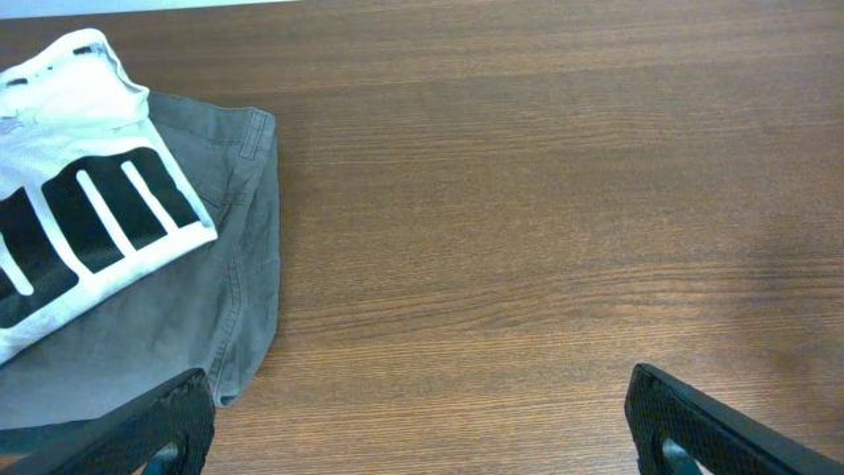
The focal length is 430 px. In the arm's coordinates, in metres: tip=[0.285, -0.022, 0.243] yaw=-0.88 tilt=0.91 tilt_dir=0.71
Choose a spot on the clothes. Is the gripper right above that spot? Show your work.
Clothes: at (79, 132)
Going straight down, the gripper lands at: (426, 429)
Offset right in the picture ≈ -0.253 m
Offset up in the picture ≈ 0.188 m
Picture right, in the arm's axes = (cos(yaw), sin(yaw)) = (cos(-0.88), sin(-0.88)) = (0.637, -0.771)
Picture up, in the arm's axes = (-sin(yaw), cos(yaw)) = (0.771, 0.637)
Move = offset right × picture right + offset up × picture up = -0.253 × (0.637, -0.771) + 0.188 × (0.771, 0.637) = (-0.016, 0.315) m
Target = tip + move = (0.285, -0.022) + (-0.016, 0.315) = (0.269, 0.293) m
Length of the move = √((-0.016)² + 0.315²) = 0.315 m
Lined up (within 0.02 m)? 0.315 ≥ 0.02, so no
